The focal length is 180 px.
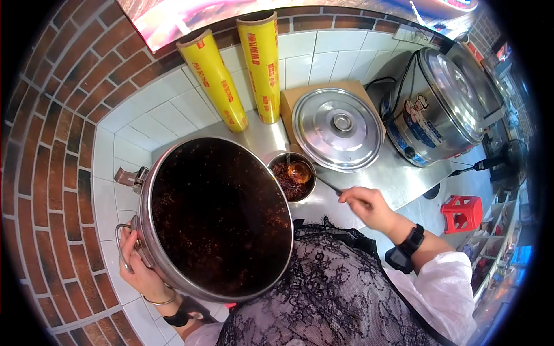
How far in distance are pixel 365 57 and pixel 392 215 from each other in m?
0.613

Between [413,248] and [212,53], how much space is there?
577 mm

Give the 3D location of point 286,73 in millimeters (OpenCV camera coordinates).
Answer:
(58, -361, 547)

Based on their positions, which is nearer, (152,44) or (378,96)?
(152,44)

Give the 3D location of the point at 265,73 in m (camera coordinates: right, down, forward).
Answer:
(-0.014, -0.265, 0.402)

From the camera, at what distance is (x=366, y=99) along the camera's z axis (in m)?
0.603

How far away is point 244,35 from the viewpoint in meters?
0.280

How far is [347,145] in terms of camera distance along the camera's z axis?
541mm

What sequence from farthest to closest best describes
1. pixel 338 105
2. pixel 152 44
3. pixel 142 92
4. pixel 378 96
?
pixel 378 96, pixel 338 105, pixel 142 92, pixel 152 44

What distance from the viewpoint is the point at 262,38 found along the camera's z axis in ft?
0.952

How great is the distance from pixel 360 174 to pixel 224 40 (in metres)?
0.669

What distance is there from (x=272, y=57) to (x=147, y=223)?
0.422 meters

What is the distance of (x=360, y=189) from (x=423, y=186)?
2.002ft

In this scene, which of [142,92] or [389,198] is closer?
[142,92]

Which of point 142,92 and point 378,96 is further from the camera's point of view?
point 378,96

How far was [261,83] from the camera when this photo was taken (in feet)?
1.467

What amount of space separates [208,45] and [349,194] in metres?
0.422

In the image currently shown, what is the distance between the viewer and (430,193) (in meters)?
1.176

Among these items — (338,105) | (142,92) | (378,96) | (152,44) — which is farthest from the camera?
(378,96)

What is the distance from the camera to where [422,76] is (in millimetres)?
348

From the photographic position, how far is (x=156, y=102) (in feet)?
1.498

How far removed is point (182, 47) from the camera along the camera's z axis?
0.829 ft

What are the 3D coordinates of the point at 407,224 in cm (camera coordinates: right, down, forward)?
(27.6, 9.7, 27.1)
